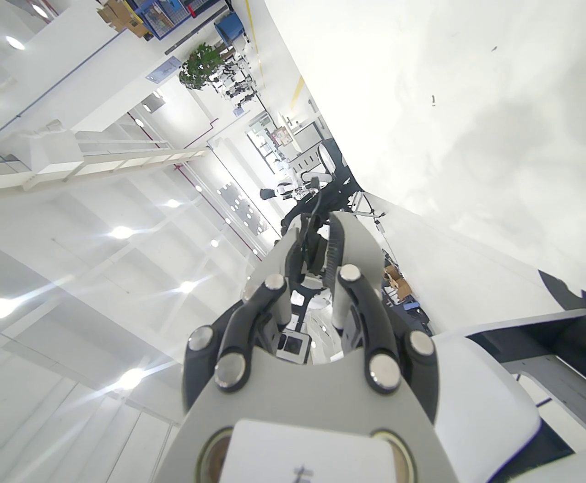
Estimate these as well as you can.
Of the point at (x=172, y=340) and the point at (x=408, y=216), the more distant from the viewpoint is the point at (x=172, y=340).
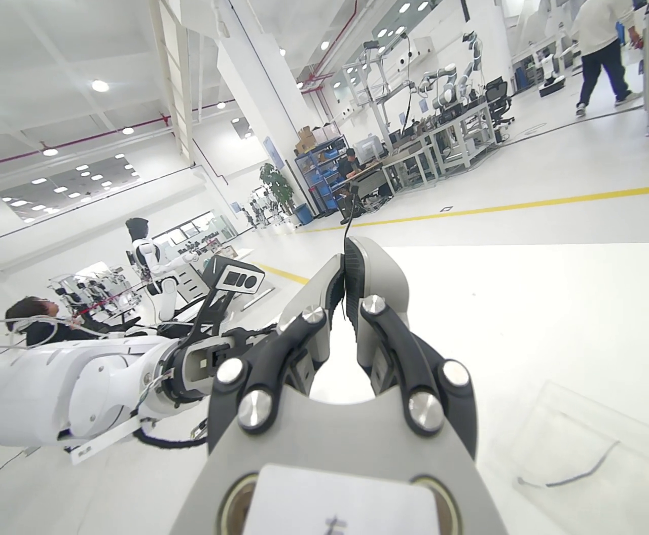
Of the point at (x=212, y=355) and the point at (x=138, y=32), the more distant from the viewpoint is the point at (x=138, y=32).
